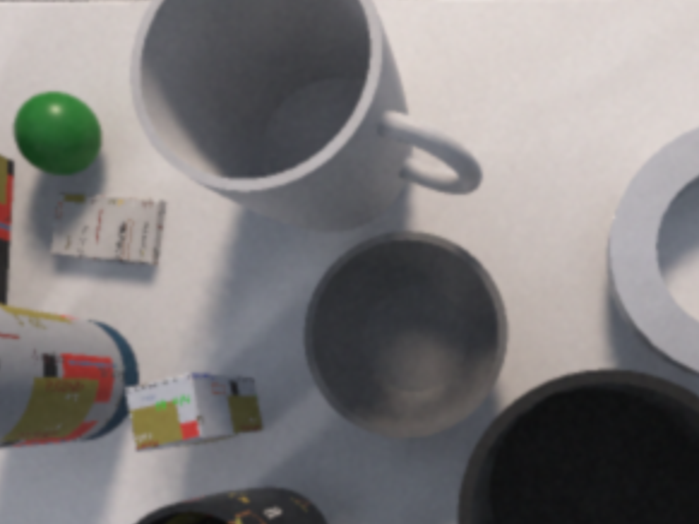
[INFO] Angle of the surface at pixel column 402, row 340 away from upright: 90°
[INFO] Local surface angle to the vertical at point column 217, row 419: 0°
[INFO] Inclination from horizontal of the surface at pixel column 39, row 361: 90°
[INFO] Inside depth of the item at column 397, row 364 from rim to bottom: 0.031 m
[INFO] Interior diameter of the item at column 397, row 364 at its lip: 0.085 m
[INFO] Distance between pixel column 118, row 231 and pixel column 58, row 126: 0.059 m
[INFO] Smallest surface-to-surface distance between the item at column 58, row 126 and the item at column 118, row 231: 0.010 m
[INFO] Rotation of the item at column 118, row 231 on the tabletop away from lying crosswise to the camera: 7°
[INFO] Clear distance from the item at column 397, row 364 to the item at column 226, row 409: 0.040 m
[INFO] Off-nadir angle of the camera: 18°
